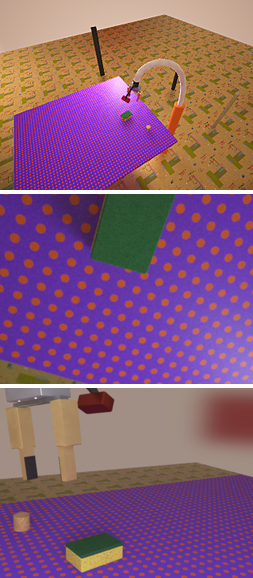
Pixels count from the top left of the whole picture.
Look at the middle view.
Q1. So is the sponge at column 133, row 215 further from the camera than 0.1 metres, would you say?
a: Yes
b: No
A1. a

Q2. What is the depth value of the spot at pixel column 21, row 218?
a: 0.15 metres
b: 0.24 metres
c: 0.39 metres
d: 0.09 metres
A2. b

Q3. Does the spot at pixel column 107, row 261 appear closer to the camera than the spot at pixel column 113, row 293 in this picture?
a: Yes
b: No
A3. a

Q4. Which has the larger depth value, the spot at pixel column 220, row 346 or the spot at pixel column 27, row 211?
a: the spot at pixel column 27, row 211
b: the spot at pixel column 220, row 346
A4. b

